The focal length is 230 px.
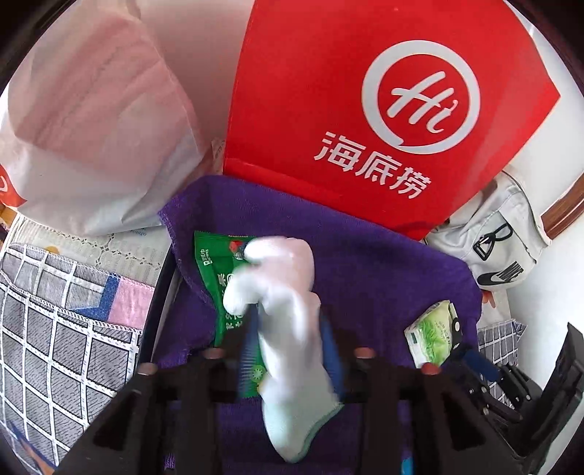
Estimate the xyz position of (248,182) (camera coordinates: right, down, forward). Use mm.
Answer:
(-32, -57, 172)

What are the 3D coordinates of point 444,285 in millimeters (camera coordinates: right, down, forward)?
(193, 39, 227)

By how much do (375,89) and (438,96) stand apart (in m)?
0.04

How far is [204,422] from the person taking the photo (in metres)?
0.05

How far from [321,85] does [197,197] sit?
114 millimetres

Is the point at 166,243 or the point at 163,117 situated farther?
the point at 166,243

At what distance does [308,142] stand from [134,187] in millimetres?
124

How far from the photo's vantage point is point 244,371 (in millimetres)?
75

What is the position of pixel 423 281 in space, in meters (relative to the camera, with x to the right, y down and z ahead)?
(0.154, 0.032, 0.223)

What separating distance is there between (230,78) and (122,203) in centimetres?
15.5

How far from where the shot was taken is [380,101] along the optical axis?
10.3cm

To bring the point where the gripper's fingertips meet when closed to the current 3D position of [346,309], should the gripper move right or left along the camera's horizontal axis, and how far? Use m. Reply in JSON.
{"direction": "right", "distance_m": 0.050}

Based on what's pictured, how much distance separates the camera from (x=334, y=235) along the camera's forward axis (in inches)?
7.69

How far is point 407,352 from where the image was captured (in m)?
0.18

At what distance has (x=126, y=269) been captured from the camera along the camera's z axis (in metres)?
0.14

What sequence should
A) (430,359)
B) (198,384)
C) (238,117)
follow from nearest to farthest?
(198,384)
(238,117)
(430,359)

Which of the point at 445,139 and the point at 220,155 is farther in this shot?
the point at 220,155

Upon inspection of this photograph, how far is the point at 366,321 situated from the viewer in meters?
0.18

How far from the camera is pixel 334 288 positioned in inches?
7.48

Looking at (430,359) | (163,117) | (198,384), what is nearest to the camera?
(198,384)

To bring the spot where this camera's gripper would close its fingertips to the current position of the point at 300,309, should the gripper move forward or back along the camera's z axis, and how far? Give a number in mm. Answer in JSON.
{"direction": "back", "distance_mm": 22}

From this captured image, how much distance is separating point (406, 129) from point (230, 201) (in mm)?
141

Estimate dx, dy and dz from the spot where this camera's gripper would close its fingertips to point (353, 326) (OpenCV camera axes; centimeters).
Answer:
(5.6, 2.7, 4.9)

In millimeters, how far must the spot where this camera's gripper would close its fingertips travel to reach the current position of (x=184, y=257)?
79

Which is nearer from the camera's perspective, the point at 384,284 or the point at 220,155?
the point at 220,155

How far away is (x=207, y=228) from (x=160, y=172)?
0.06 metres

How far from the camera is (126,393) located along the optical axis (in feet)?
0.17
